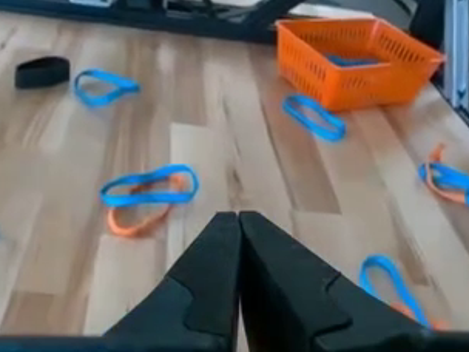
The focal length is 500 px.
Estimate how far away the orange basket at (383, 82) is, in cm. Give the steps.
Actual span ≈ 16.9 cm
Edges: (278, 66), (443, 61)
Apparent span = √((443 − 278)² + (66 − 61)²) = 165 px
Distance = focal length × actual span / apparent span = 500 × 16.9 / 165 = 51.2 cm
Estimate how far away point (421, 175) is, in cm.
43.6
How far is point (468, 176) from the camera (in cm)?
42.2
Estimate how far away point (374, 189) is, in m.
0.41
